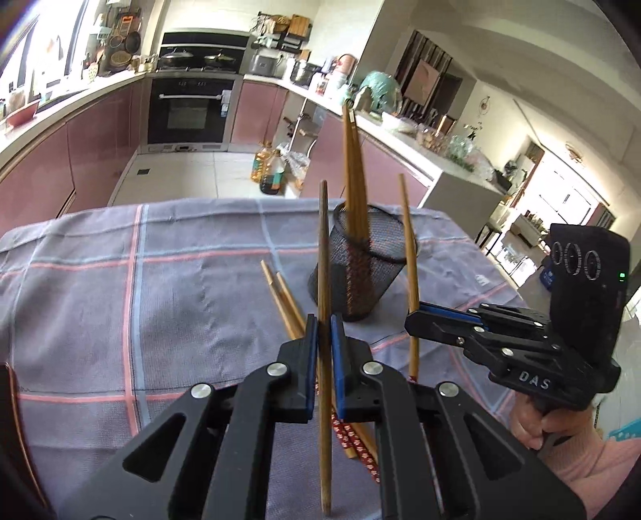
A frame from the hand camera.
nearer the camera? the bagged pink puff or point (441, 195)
No bagged pink puff in view

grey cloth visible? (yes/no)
Yes

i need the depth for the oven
63.8 inches

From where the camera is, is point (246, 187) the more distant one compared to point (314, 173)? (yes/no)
Yes

